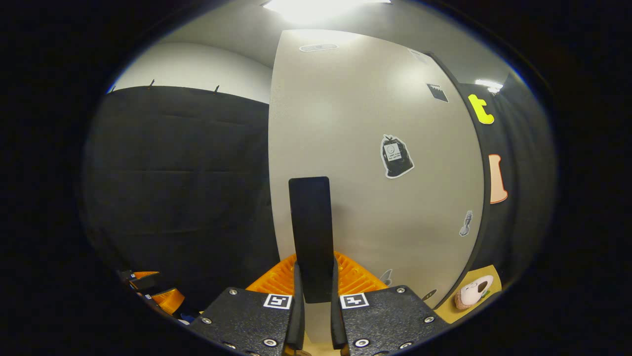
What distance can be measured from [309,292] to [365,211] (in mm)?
107

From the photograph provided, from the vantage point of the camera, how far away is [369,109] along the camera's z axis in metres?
0.154

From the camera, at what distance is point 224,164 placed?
2.036 ft

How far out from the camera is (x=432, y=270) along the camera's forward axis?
12.8cm

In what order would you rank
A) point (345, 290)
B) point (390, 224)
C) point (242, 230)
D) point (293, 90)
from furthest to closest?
point (242, 230) → point (293, 90) → point (390, 224) → point (345, 290)

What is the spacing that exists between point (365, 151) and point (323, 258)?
0.124 meters

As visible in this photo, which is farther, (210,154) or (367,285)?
(210,154)

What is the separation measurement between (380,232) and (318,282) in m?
0.085

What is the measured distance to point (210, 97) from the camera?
519 mm

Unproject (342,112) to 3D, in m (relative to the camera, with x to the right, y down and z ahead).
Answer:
(0.029, -0.090, 0.163)

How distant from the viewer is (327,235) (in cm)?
11.7

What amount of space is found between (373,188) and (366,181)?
1.1 centimetres

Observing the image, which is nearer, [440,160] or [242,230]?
[440,160]

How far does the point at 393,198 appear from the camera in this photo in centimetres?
14.6

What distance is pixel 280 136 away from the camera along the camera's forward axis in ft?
0.598

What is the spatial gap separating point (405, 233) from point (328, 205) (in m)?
0.099

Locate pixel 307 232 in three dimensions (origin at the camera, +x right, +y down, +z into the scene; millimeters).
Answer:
(-8, 45, 118)

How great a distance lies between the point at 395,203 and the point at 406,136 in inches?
3.17

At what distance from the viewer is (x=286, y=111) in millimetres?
182

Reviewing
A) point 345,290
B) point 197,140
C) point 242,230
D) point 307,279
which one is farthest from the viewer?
point 242,230

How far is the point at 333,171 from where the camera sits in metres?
0.164

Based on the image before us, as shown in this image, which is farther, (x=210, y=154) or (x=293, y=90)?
(x=210, y=154)

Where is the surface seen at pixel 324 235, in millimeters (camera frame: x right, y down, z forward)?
(6, 47, 117)
